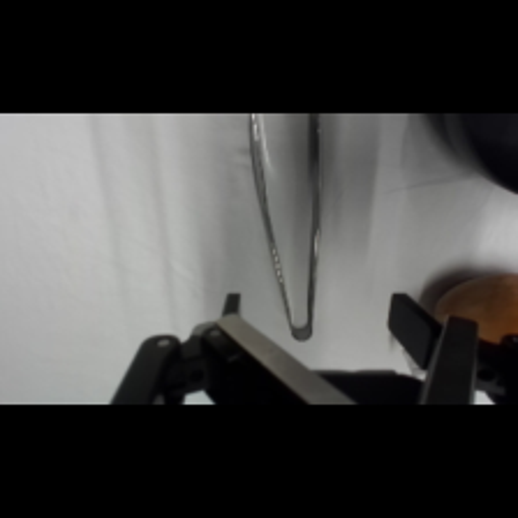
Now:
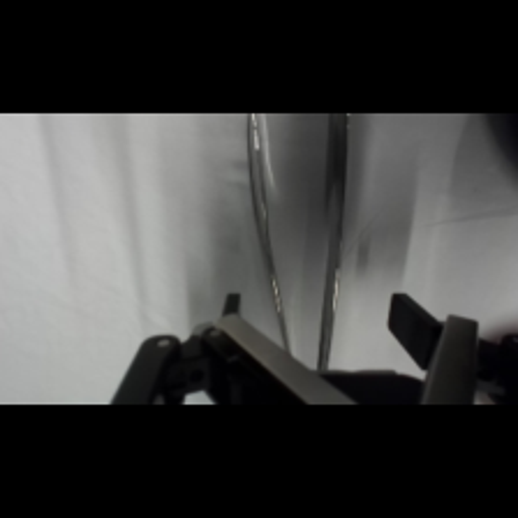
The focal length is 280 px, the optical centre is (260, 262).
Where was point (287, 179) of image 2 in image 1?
[279, 160]
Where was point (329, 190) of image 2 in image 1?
[311, 168]
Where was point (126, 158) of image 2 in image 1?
[158, 148]
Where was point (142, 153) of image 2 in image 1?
[170, 144]
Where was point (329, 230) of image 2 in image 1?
[312, 198]
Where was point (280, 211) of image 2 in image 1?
[275, 185]
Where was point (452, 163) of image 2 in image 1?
[402, 144]
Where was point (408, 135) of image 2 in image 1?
[368, 124]
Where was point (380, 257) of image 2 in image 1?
[352, 219]
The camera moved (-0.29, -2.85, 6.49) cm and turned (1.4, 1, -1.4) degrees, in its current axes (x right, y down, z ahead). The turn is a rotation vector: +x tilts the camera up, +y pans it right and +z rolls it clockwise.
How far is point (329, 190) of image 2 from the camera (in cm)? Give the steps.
Match in image 1: (311, 168)
Lens distortion: small
Corrected for the turn = (311, 168) rotated by (-1.4, -1, 1.4) degrees = (308, 177)
Parallax in x = 308 - 329 = -21 px
Pixels from centre = 308 - 260 = 48 px
Depth = (focal length · move right - pixels from centre · move ahead) / parallax = (280 · (-0.29) - 48 · 6.49) / (-21) = (-81.2 - 311.52) / (-21) = -392.72 / (-21) = 18.7 cm
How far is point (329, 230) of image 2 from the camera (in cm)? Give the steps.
Match in image 1: (312, 198)
Lens distortion: small
Corrected for the turn = (312, 198) rotated by (-1.4, -1, 1.4) degrees = (308, 207)
Parallax in y = 207 - 230 = -23 px
Pixels from centre = 207 - 262 = -55 px
Depth = (focal length · move down - pixels from centre · move ahead) / parallax = (280 · (-2.85) - (-55) · 6.49) / (-23) = (-798 - (-356.95)) / (-23) = -441.05 / (-23) = 19.2 cm
